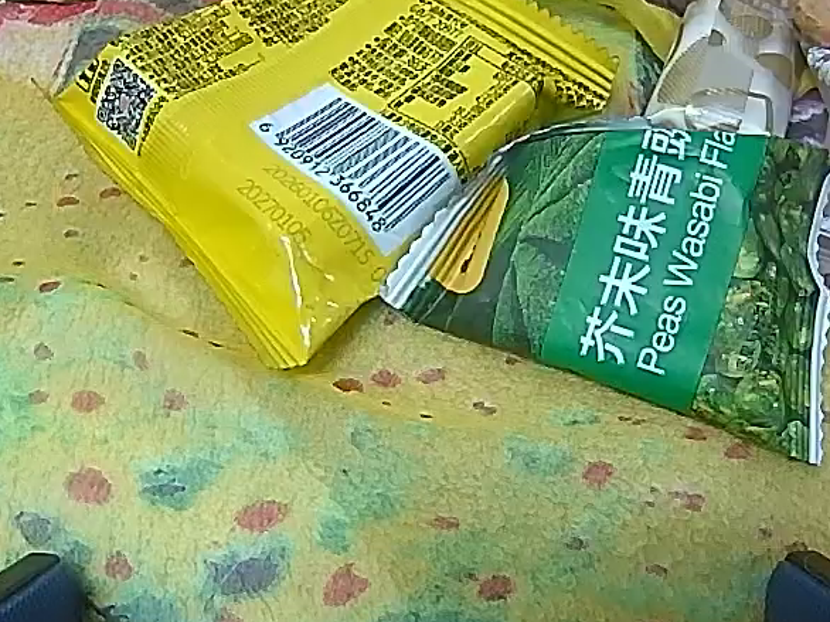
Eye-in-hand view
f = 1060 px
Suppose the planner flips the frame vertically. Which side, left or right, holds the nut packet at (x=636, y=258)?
Right.
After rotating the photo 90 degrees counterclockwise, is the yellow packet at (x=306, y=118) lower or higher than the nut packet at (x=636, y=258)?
Lower.
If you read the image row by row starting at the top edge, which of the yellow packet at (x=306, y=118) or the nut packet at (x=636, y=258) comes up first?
The yellow packet.
